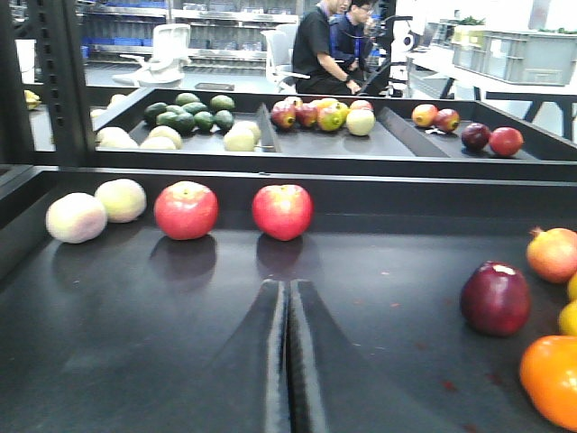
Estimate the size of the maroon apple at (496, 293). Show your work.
Physical span ≈ 8.7 cm
Edges: (492, 336), (500, 261)
Apparent span = sqrt((500 - 492)^2 + (336 - 261)^2) = 75 px
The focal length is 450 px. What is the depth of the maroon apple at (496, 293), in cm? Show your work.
Depth = focal length * physical span / apparent span = 450 * 8.7 / 75 = 52.2 cm
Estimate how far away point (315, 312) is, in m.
0.098
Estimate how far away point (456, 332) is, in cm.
54.5
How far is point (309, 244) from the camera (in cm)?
74.0
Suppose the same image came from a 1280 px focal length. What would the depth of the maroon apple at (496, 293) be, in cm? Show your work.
Depth = focal length * physical span / apparent span = 1280 * 8.7 / 75 = 148.5 cm
